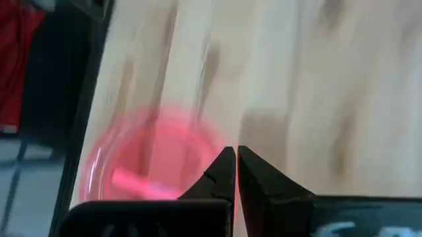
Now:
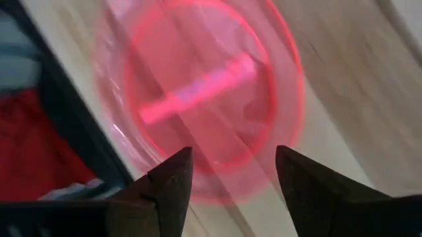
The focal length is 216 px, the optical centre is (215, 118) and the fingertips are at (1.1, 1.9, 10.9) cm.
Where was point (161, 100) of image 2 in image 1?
[138, 176]
